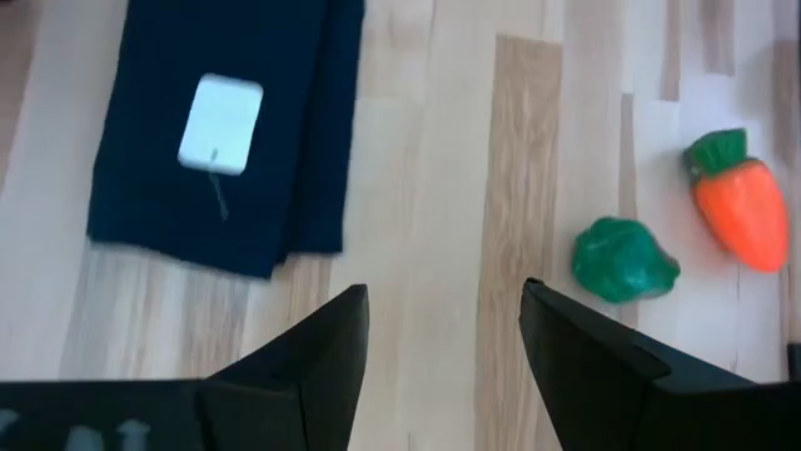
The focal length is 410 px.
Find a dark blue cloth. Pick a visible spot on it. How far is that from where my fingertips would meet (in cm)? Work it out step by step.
Where the fingertips would meet: at (441, 301), depth ≈ 11.0 cm
Dark blue cloth: at (282, 44), depth ≈ 23.3 cm
Ahead = object depth − fingertip depth = 23.3 − 11.0 = 12.3 cm
Right of the fingertips ≈ -8.1 cm
Down from the fingertips ≈ -12.6 cm
Distance = √(ahead² + right² + down²) = √(12.3² + (-8.1)² + (-12.6)²) = 19.4 cm
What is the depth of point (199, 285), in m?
0.221
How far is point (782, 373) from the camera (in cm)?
26.7
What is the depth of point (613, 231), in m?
0.224
